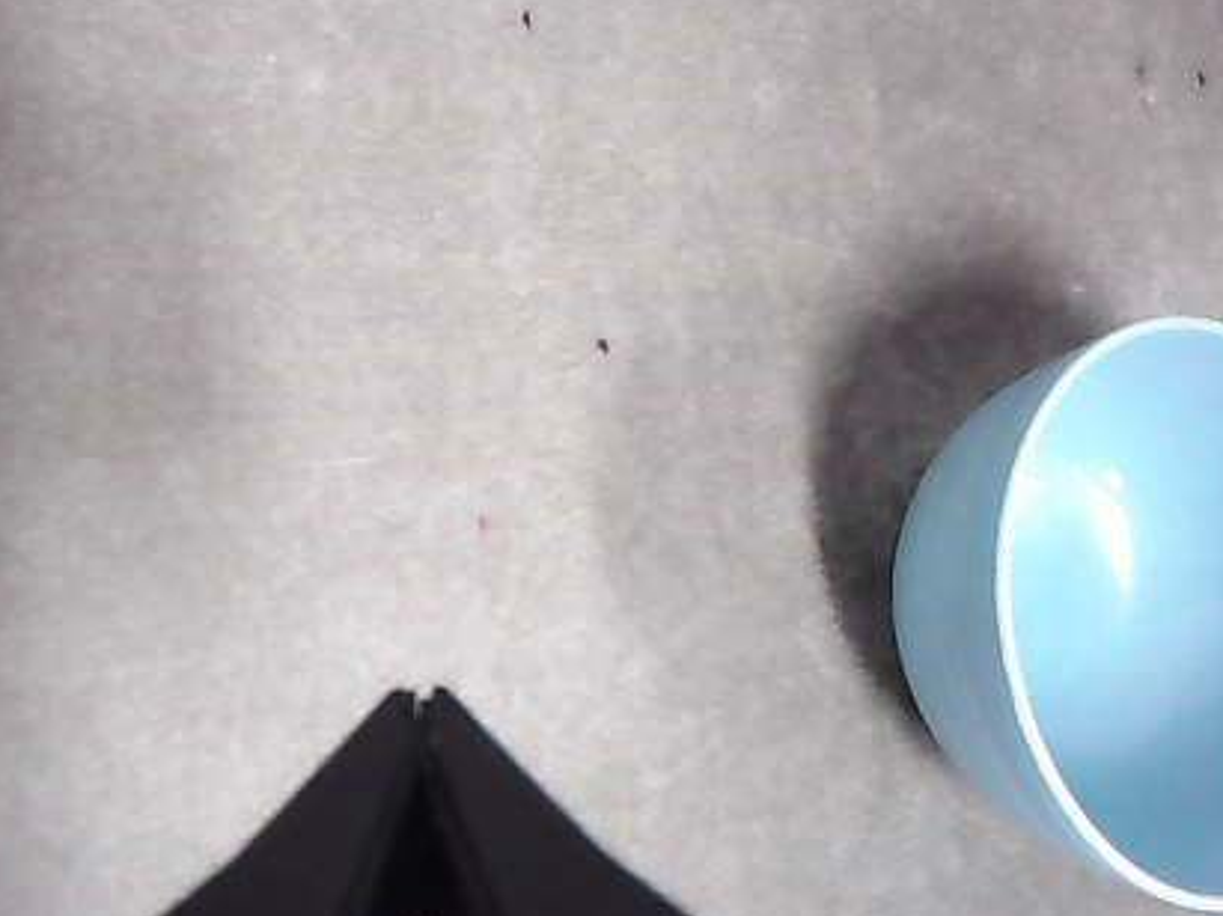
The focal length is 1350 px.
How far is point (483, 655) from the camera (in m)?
0.271
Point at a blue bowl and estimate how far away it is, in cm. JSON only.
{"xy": [1141, 608], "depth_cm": 33.2}
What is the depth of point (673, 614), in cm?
29.0
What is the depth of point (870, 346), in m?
0.322
